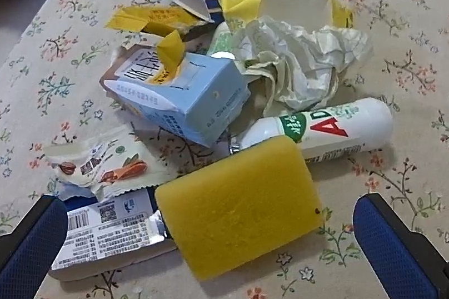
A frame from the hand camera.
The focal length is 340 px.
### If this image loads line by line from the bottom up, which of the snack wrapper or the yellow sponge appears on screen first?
The yellow sponge.

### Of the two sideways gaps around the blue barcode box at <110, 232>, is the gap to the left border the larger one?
No.

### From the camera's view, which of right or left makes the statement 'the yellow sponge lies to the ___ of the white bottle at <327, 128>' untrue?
Right.

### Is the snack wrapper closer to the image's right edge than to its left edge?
No.

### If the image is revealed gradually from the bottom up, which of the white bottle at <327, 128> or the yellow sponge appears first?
The yellow sponge.

